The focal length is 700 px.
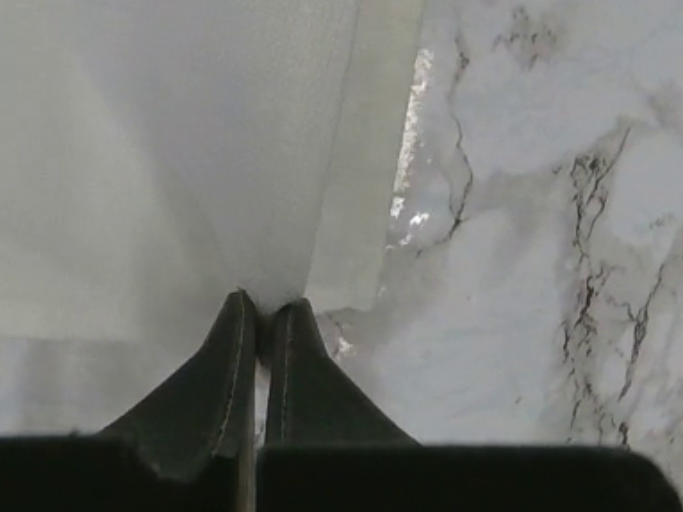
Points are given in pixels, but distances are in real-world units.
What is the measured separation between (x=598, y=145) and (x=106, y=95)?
12.9 centimetres

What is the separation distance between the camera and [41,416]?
0.652 ft

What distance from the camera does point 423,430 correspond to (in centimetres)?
22.4

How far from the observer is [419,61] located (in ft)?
0.571

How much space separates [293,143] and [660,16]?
0.102 meters

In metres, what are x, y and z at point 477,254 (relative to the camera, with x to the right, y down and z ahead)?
(0.038, -0.001, 0.201)

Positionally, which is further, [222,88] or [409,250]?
[409,250]

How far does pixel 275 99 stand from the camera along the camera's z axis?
157 millimetres

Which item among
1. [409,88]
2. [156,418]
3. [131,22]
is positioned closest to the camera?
[156,418]

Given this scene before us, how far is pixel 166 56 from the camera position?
153mm

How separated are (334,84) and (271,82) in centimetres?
1.5

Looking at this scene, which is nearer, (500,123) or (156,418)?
(156,418)

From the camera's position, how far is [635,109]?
19.0 centimetres

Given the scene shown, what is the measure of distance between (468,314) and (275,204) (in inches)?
3.00

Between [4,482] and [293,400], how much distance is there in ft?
0.191

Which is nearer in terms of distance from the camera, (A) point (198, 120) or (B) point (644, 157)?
(A) point (198, 120)

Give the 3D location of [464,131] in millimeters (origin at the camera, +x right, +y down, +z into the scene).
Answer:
(32, -33, 184)

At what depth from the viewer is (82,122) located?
159 millimetres

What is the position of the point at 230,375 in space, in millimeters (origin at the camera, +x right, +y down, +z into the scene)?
(-15, 17, 97)

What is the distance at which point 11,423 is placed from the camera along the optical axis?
0.198m

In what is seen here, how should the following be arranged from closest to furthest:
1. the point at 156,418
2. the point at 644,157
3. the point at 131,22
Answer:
the point at 156,418 < the point at 131,22 < the point at 644,157

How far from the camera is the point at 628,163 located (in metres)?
0.196

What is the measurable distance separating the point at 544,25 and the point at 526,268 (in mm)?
68
